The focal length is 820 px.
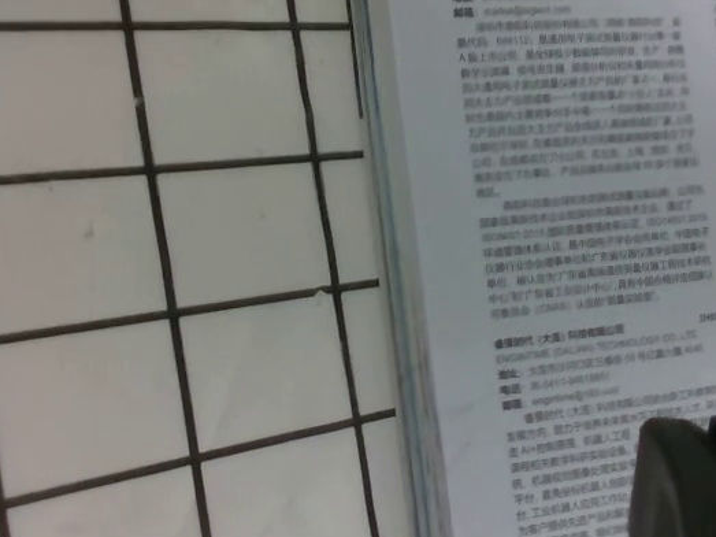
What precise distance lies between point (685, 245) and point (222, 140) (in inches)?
7.35

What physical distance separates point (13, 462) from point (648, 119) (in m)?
0.257

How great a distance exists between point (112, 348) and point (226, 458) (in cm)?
4.7

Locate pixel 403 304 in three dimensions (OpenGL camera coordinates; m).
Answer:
(0.015, -0.012, -0.277)

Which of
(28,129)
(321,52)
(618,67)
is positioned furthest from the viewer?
(618,67)

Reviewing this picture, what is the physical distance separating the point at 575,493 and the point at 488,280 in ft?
0.269

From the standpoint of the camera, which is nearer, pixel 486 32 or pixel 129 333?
pixel 129 333

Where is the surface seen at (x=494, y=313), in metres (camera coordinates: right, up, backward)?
(0.048, -0.016, -0.290)

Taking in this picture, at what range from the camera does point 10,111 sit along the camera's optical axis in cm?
24.0

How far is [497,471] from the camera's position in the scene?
0.925ft

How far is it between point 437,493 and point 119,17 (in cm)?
18.1

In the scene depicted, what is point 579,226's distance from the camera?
30.9 cm

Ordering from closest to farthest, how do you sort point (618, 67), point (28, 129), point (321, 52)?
point (28, 129)
point (321, 52)
point (618, 67)

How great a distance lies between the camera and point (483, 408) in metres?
0.283

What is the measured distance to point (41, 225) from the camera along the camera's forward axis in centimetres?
23.8

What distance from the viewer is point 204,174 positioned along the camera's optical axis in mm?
258

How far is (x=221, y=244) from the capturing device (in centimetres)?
25.7

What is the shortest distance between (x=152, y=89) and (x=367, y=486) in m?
0.141

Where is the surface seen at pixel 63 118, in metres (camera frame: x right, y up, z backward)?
(-0.086, 0.044, -0.245)

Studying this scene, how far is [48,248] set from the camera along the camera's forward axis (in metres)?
0.238

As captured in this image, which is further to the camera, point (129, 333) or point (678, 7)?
point (678, 7)

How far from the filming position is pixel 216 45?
10.47 inches

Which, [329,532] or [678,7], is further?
[678,7]
